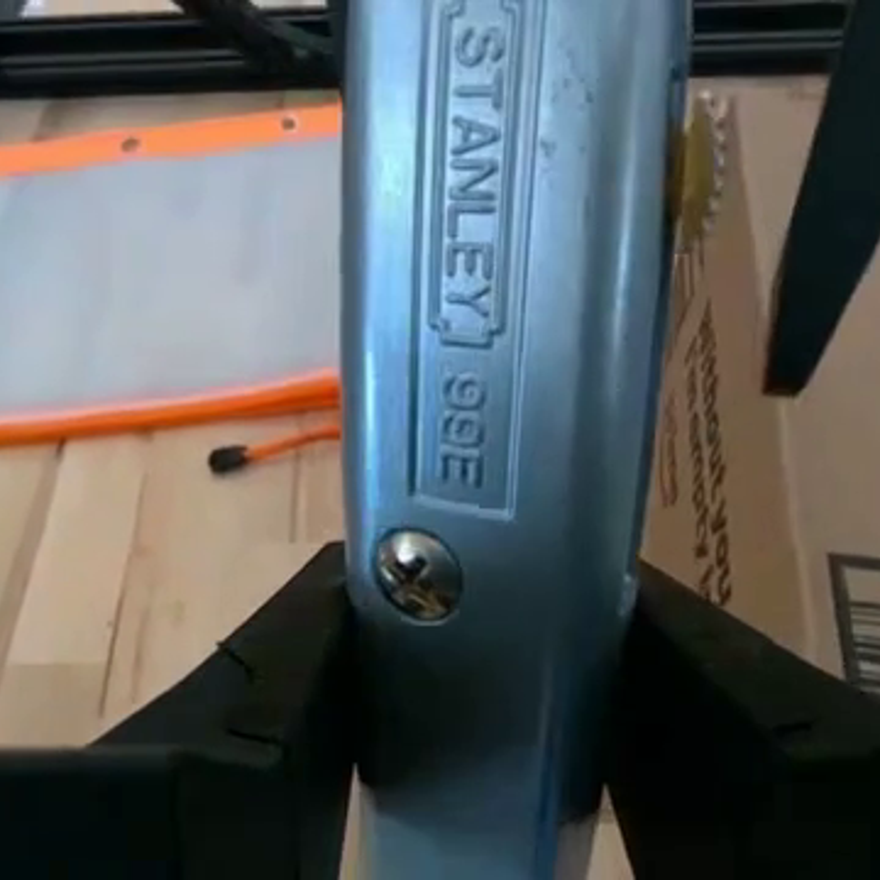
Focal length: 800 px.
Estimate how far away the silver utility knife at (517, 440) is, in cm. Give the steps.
Physical size ≈ 3.0 cm
Edges: (343, 440), (651, 440)
Size in pixels = 651 - 343 = 308 px
Distance from the camera = focal length · physical size / size in pixels = 800 · 3.0 / 308 = 7.8 cm
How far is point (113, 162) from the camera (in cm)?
52.4
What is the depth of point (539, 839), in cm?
8.5
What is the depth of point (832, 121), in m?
0.076
